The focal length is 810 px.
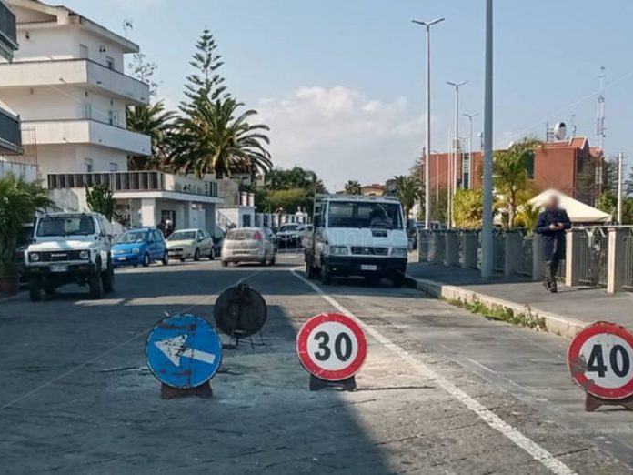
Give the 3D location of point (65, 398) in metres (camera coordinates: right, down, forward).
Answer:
(-2.55, 1.63, 8.20)

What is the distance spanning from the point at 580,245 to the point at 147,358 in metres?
13.5

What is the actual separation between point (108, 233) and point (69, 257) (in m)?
2.95

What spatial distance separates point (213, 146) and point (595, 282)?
5237cm

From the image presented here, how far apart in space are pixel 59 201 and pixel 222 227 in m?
19.8

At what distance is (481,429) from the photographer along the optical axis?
6.80 m

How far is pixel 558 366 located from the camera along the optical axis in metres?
10.1

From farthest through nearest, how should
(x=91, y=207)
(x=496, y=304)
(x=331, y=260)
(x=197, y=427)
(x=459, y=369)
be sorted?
1. (x=91, y=207)
2. (x=331, y=260)
3. (x=496, y=304)
4. (x=459, y=369)
5. (x=197, y=427)

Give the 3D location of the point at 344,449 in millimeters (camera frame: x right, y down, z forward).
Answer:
(215, 1648, 6247)

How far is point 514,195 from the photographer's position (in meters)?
36.7

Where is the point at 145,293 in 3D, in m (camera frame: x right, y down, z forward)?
(-4.43, 1.45, 20.88)

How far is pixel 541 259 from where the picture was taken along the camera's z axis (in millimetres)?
21196

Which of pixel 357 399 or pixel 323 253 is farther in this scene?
pixel 323 253

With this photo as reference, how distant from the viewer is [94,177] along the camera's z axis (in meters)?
48.8

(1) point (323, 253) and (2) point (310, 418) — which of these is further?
(1) point (323, 253)

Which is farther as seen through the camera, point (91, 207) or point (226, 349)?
point (91, 207)

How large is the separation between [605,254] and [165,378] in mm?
12607

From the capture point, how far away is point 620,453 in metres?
6.12

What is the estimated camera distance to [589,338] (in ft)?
25.0

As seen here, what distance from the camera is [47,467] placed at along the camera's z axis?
19.3 feet

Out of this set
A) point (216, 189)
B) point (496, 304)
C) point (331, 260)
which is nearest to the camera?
point (496, 304)

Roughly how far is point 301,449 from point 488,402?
2.39 metres

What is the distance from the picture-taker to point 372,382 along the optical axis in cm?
885
